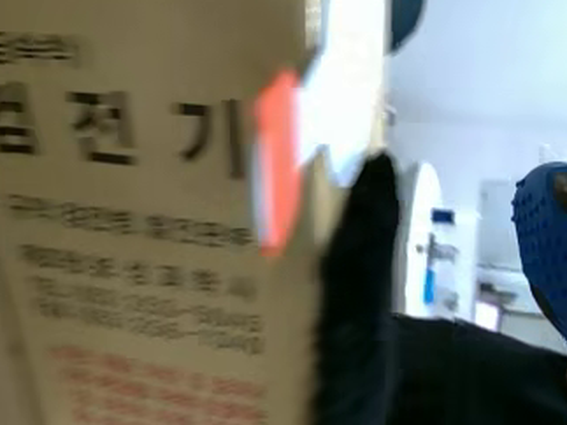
Point (515, 360) has a depth from the camera of 1.031 m.
Point (51, 281) has a depth from the camera of 0.203 m.
The range from the camera to point (325, 109) is 0.155 m.
From the viewpoint of this photo, point (150, 408) is 0.219 m away.
Measured from the camera, the closer of point (88, 380) and point (427, 157) is point (88, 380).
